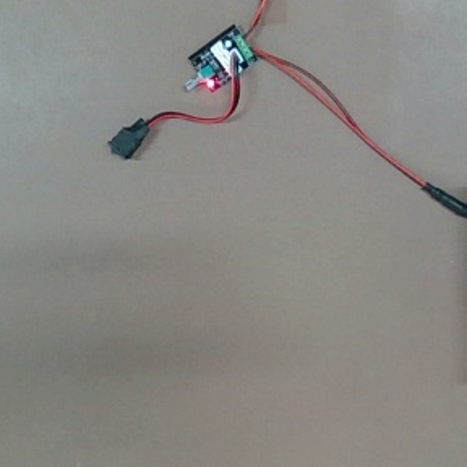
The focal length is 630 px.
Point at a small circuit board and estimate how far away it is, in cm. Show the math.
Pixel: (226, 55)
Opposite edges: (185, 85), (245, 43)
Apparent size = √((245 - 185)² + (85 - 43)²) = 73 px
Real size ≈ 6.3 cm
Distance = focal length · real size / apparent size = 630 · 6.3 / 73 = 54.4 cm
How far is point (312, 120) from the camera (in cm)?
55.3
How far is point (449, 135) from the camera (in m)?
0.553
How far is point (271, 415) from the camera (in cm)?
62.1
